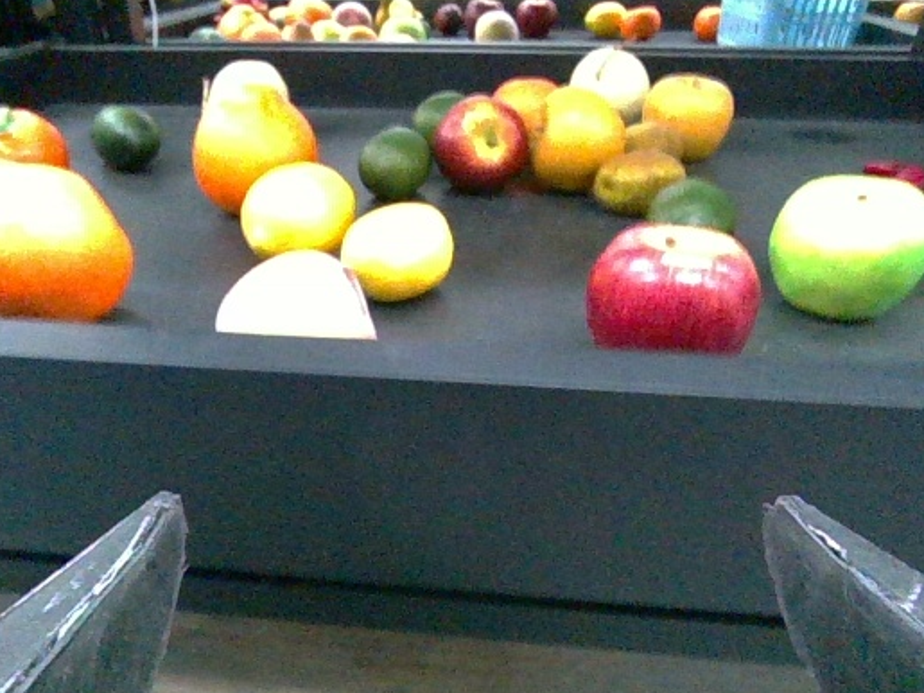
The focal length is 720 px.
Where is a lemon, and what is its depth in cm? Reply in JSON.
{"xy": [300, 205], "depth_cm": 47.9}
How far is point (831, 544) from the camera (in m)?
0.086
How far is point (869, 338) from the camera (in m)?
0.390
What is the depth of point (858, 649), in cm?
8.1
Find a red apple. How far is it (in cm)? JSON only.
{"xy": [671, 286], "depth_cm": 32.5}
